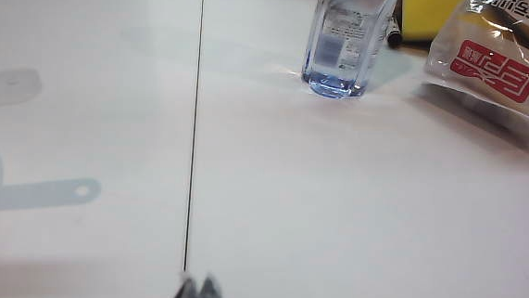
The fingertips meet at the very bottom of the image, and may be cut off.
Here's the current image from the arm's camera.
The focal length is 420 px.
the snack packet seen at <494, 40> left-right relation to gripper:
Right.
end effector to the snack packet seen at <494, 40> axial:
0.271 m.
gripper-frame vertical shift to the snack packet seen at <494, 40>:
0.042 m down.
